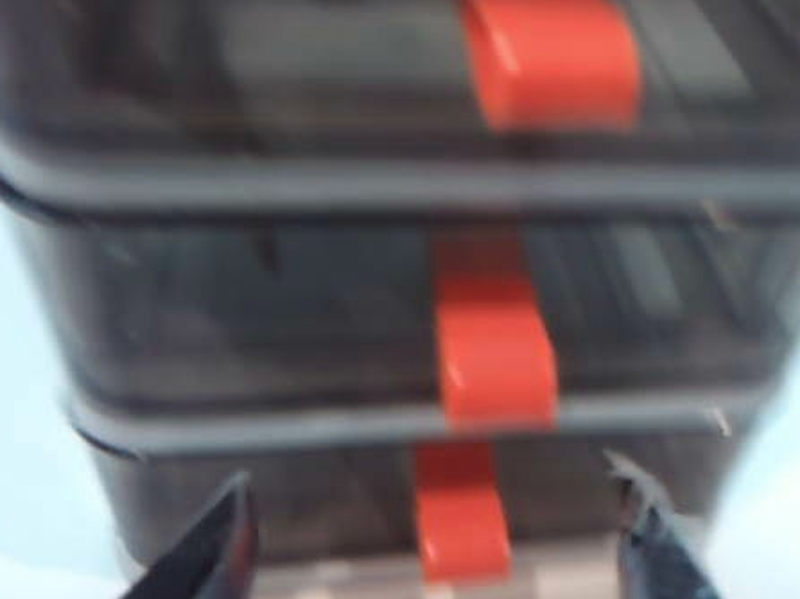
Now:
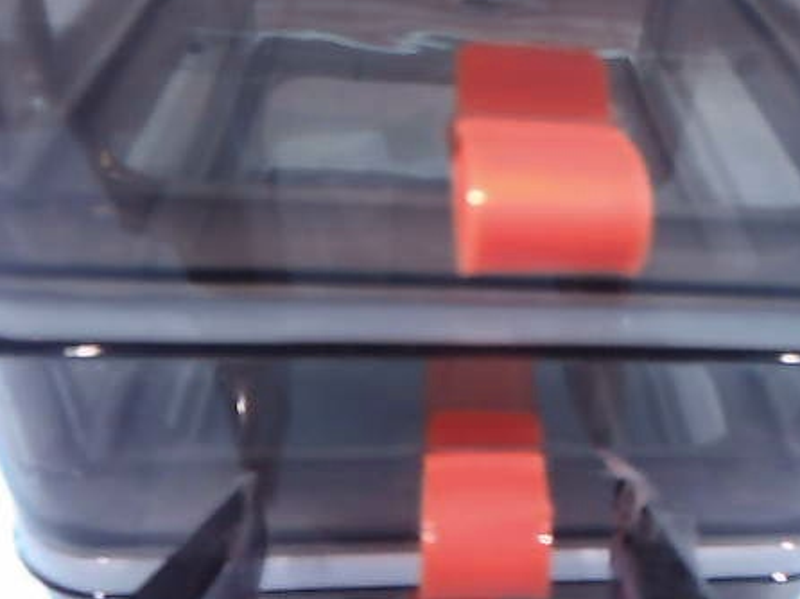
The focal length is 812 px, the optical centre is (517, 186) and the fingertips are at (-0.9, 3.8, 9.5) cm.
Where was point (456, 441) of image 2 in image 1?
[463, 298]
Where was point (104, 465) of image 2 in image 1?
[144, 334]
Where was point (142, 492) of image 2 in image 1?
[179, 358]
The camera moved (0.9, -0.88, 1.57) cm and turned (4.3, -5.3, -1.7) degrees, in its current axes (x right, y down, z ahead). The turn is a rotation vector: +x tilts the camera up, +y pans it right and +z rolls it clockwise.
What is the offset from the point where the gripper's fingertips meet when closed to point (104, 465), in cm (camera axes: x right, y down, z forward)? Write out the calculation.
In image 1: (144, 334)
Lens distortion: small
With the camera's turn undone = (144, 334) rotated by (-4.3, 5.3, 1.7) degrees = (222, 381)
Shift in x = 222 - 104 = 118 px
Pixels from centre = 222 - 517 = -295 px
Depth = (focal length * move right - pixels from centre * move ahead) / shift = (812 * 0.9 - (-295) * 1.57) / 118 = (730.8 - (-463.15)) / 118 = 1193.95 / 118 = 10.1 cm
Right of the camera = (x - centre x) * depth / focal length = (104 - 517) * 10.1 / 812 = -5.1 cm
Down from the camera = (y - centre y) * depth / focal length = (465 - 186) * 10.1 / 812 = 3.5 cm
Offset = (right, down, depth) - fingertips = (-5.1, 3.5, 10.1) - (-0.9, 3.8, 9.5) = (-4.2, -0.3, 0.6) cm
Would the fingertips close on that exact spot? maybe
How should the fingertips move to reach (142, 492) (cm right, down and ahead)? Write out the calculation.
In image 1: (179, 358)
Lens distortion: small
With the camera's turn undone = (179, 358) rotated by (-4.3, 5.3, 1.7) degrees = (253, 407)
Shift in x = 253 - 142 = 111 px
Pixels from centre = 253 - 517 = -264 px
Depth = (focal length * move right - pixels from centre * move ahead) / shift = (812 * 0.9 - (-264) * 1.57) / 111 = (730.8 - (-414.48)) / 111 = 1145.28 / 111 = 10.3 cm
Right of the camera = (x - centre x) * depth / focal length = (142 - 517) * 10.3 / 812 = -4.8 cm
Down from the camera = (y - centre y) * depth / focal length = (492 - 186) * 10.3 / 812 = 3.9 cm
Offset = (right, down, depth) - fingertips = (-4.8, 3.9, 10.3) - (-0.9, 3.8, 9.5) = (-3.9, 0.1, 0.8) cm
Would the fingertips close on that exact spot? maybe
